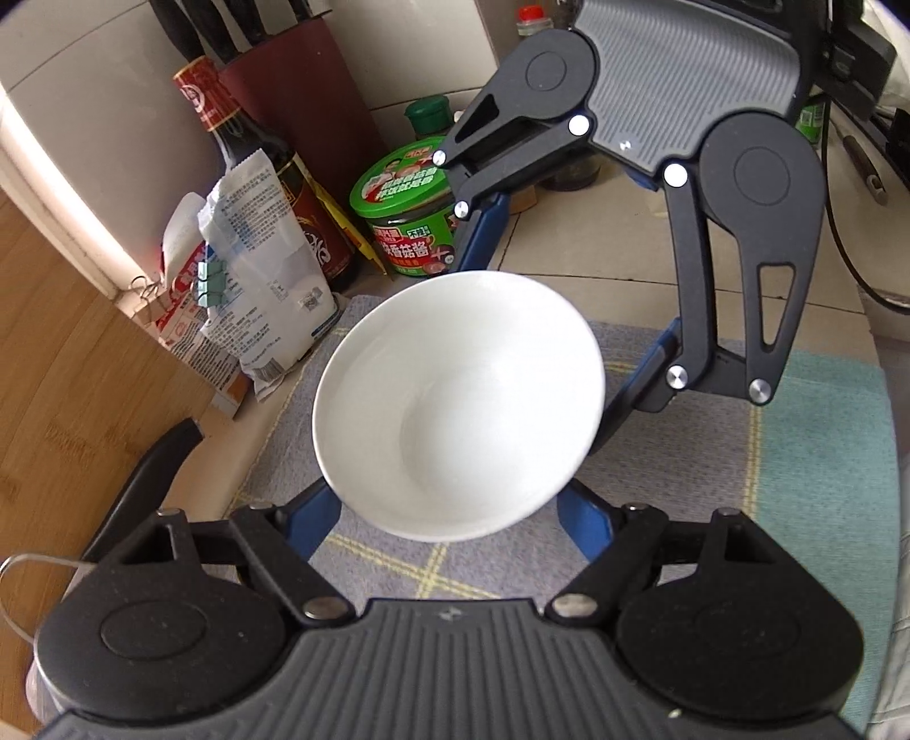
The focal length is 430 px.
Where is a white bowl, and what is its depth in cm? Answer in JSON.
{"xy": [458, 405], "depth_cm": 17.7}
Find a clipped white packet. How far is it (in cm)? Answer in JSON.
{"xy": [261, 267], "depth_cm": 28.7}
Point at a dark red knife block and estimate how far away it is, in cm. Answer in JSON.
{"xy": [295, 91], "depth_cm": 28.1}
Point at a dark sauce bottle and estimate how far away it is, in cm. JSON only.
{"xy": [310, 210], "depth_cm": 31.1}
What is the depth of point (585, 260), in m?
0.303
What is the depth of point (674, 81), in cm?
9.5
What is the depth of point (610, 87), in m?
0.111
